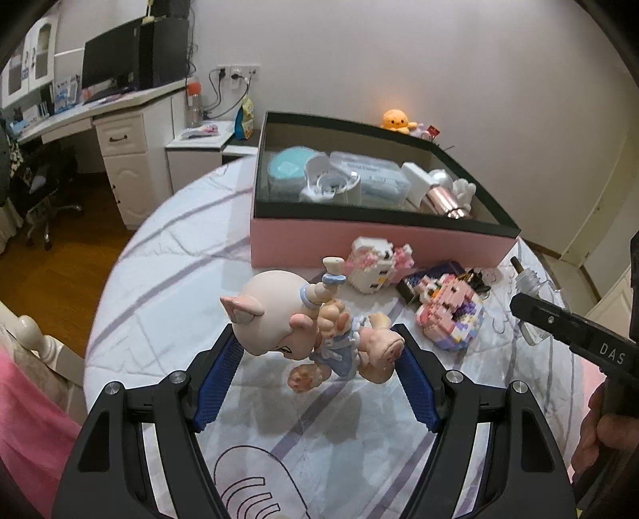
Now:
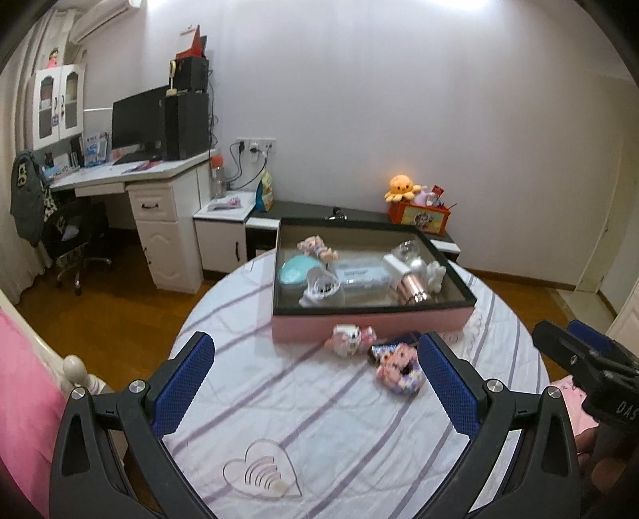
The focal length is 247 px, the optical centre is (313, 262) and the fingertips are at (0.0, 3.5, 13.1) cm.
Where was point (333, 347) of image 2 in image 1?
[350, 275]
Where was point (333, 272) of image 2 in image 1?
[340, 165]
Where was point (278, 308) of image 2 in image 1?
[267, 203]
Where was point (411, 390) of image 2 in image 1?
[467, 343]
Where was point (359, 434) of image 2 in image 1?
[402, 422]
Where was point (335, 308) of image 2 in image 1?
[355, 207]
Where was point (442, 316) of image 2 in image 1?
[483, 244]
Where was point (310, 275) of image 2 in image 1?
[310, 168]
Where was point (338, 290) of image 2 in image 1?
[355, 186]
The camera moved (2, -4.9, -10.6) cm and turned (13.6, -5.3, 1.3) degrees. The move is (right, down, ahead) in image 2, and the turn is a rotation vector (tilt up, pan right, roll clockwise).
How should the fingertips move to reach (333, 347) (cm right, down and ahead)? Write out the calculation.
In image 1: (350, 275)
Lens distortion: small
With the camera's turn undone = (350, 275) rotated by (-13.6, 5.3, -1.3) degrees = (377, 335)
Disparity in x = 377 - 333 = 44 px
Pixels from centre = 377 - 313 = 64 px
Depth = (focal length * move right - pixels from centre * move ahead) / disparity = (247 * 2 - 64 * (-10.6)) / 44 = (494 - (-678.4)) / 44 = 1172.4 / 44 = 26.6 cm
Right of the camera ~ 2.3 cm
Down from the camera ~ 9.6 cm
From the fingertips = (right, down, depth) - fingertips = (2.3, 9.6, 26.6) - (0.0, 3.5, 13.1) = (2.3, 6.1, 13.5) cm
Is that point where the fingertips would close? no
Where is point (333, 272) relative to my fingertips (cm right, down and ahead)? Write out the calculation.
In image 1: (340, 165)
Lens distortion: too large to triangulate
Depth ~ 35.9 cm
Right of the camera = (x - centre x) * depth / focal length = (333 - 313) * 35.9 / 247 = 2.9 cm
Down from the camera = (y - centre y) * depth / focal length = (272 - 262) * 35.9 / 247 = 1.5 cm
From the fingertips = (right, down, depth) - fingertips = (2.9, 1.5, 35.9) - (0.0, 3.5, 13.1) = (2.9, -2.0, 22.8) cm
Is that point where the fingertips would close? no
